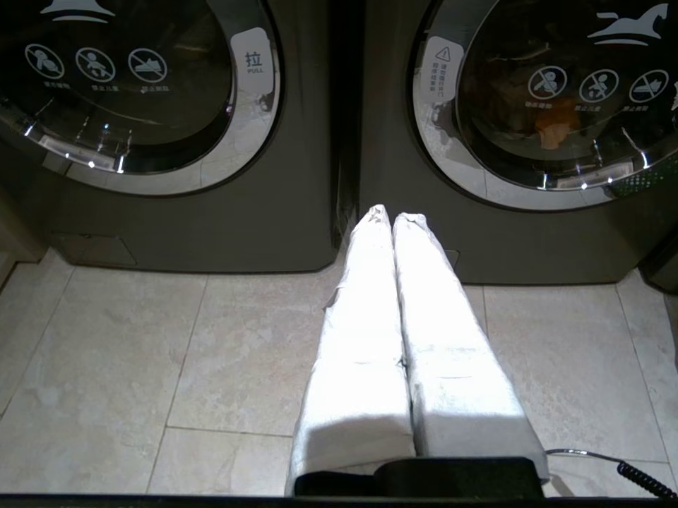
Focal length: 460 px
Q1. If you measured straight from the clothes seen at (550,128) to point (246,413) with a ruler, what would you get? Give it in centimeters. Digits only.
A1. 76.9

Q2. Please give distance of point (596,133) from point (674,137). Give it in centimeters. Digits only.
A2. 12.3

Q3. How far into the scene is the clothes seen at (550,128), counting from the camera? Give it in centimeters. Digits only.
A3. 72.4

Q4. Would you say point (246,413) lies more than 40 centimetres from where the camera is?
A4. yes

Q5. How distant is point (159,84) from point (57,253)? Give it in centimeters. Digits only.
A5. 68.0

